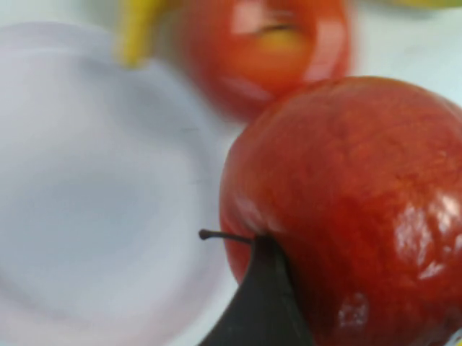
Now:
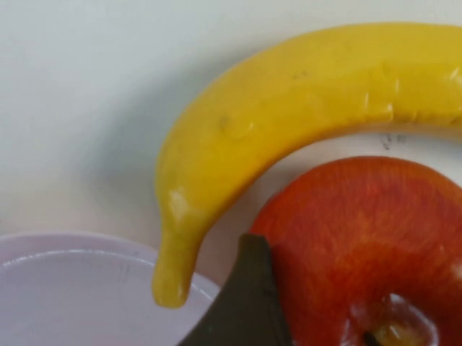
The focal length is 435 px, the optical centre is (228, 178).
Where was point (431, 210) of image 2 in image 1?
out of view
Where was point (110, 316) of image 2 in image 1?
[91, 115]
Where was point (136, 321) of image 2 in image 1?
[111, 120]
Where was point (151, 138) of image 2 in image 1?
out of view
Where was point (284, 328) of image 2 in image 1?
on the gripper
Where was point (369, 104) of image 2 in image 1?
out of view
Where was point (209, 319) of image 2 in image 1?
on the gripper
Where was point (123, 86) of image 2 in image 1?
out of view
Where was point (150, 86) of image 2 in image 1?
out of view
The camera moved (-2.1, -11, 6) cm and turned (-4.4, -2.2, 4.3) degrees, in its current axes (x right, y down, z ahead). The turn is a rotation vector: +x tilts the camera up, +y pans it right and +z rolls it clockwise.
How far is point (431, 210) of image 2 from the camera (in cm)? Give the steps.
Match in image 1: out of view, so can't triangulate
Depth by eye ≈ 10.1 cm
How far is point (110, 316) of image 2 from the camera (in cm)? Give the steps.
Match in image 1: (91, 115)
Lens distortion: small
With the camera's turn undone = (91, 115) rotated by (4.4, 2.2, -4.3) degrees = (102, 91)
Disparity in y = 91 - 316 = -225 px
Pixels from centre = 91 - 178 = -87 px
Depth = (focal length * move down - pixels from centre * move ahead) / disparity = (435 * (-11) - (-87) * 6) / (-225) = (-4785 - (-522)) / (-225) = -4263 / (-225) = 18.9 cm
